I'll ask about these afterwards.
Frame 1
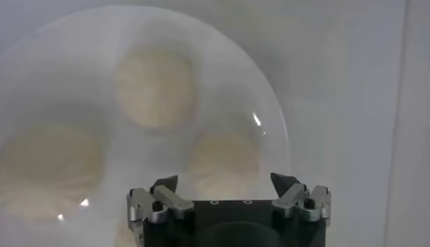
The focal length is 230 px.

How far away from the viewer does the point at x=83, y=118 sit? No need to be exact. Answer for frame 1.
22 centimetres.

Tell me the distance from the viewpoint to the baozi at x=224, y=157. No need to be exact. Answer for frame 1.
27 centimetres.

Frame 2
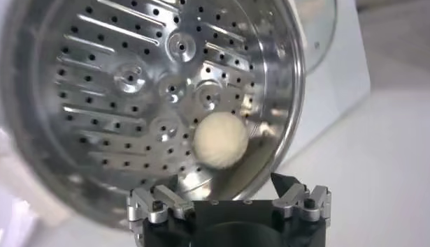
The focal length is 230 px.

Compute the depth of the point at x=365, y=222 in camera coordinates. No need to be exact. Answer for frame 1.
35 centimetres.

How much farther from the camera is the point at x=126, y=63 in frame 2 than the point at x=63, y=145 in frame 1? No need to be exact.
4 centimetres.

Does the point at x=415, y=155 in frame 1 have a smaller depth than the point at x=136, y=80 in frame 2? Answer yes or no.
No.

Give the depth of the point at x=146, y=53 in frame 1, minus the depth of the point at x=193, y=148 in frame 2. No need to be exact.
-8 centimetres.

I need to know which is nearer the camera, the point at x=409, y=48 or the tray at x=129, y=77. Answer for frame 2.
The tray at x=129, y=77.

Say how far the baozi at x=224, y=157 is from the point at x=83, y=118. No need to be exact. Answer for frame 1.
15 centimetres.

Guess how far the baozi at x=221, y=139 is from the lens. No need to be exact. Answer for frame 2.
30 centimetres.

